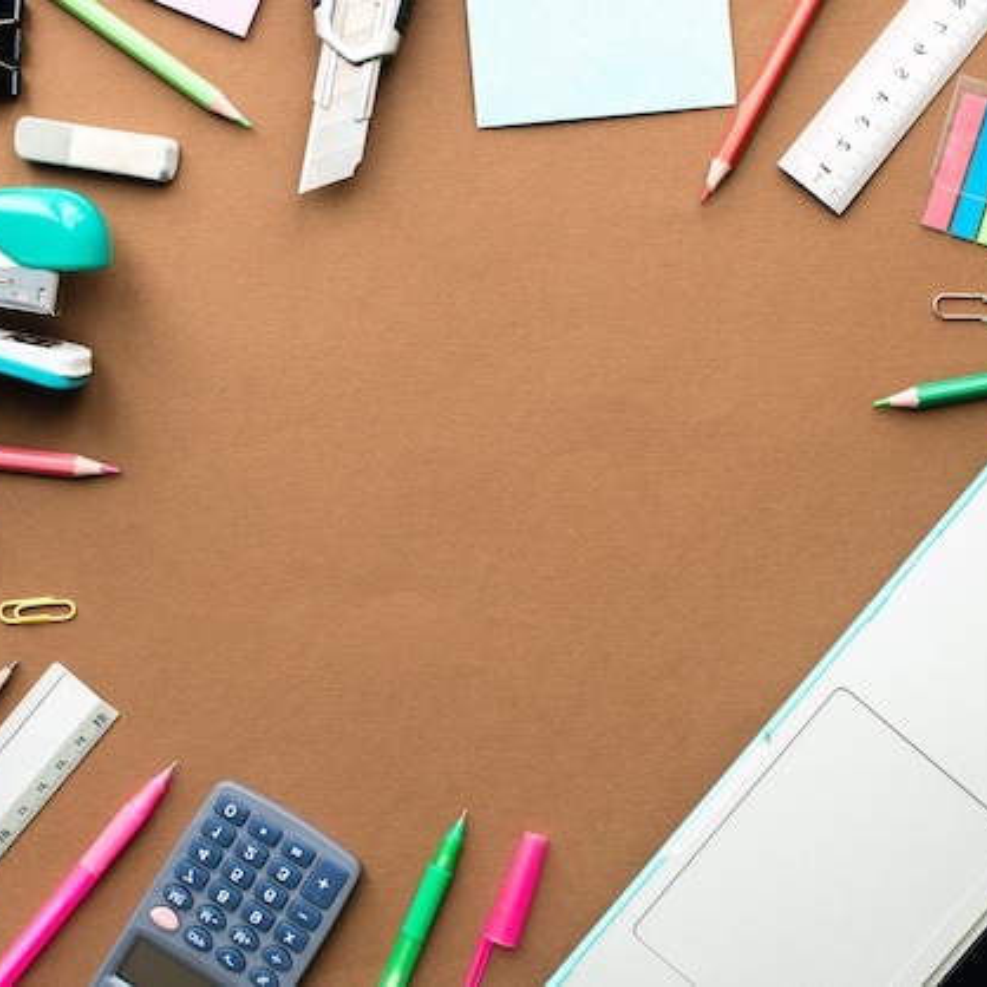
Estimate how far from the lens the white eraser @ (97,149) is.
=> 0.671 metres.
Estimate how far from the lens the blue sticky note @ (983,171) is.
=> 0.678 metres.
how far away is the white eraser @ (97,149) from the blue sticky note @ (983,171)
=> 0.285 metres.
